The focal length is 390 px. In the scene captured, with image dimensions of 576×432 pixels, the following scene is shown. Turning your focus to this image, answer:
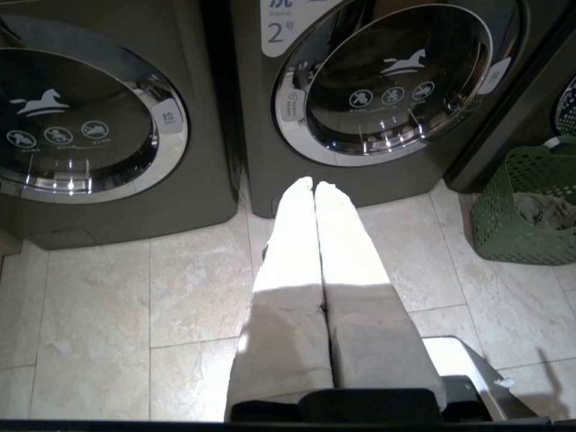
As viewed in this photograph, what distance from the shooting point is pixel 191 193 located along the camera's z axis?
113.0 centimetres

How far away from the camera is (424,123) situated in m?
1.043

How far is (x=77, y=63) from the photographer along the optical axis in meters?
0.685

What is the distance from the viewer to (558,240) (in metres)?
1.157

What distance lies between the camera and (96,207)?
1087 millimetres

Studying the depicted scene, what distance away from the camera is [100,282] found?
125.6 cm

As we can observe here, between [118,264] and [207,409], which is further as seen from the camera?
[118,264]

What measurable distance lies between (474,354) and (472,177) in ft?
2.071

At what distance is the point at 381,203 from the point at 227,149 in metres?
0.626

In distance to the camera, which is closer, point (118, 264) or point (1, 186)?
point (1, 186)

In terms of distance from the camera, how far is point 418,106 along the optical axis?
977 mm

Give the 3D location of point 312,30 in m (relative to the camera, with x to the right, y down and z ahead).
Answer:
(0.043, -0.330, 0.702)

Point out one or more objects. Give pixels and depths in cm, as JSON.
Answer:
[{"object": "floor", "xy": [92, 299], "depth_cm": 123.1}]

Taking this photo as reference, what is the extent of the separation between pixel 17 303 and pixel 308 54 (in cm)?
117.3

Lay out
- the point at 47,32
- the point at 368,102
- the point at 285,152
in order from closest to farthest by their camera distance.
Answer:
1. the point at 47,32
2. the point at 368,102
3. the point at 285,152

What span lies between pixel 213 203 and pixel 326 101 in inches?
19.72

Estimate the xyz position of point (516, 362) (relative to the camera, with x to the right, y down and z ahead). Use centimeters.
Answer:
(68.8, 44.3, 119.4)

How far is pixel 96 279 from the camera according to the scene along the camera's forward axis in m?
1.260
